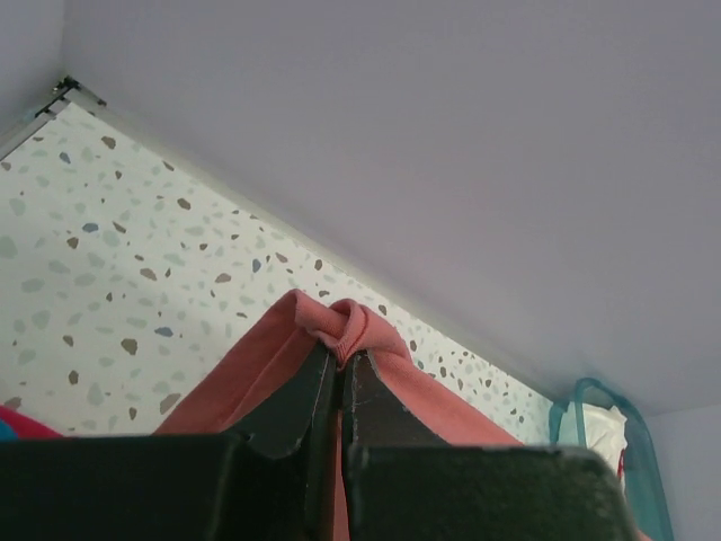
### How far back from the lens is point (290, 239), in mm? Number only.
658

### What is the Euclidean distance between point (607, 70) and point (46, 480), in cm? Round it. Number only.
50

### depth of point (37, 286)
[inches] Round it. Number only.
17

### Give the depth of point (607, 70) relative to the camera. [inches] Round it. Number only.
16

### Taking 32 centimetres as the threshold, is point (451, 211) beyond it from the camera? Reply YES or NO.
YES.

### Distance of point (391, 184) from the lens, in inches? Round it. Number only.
23

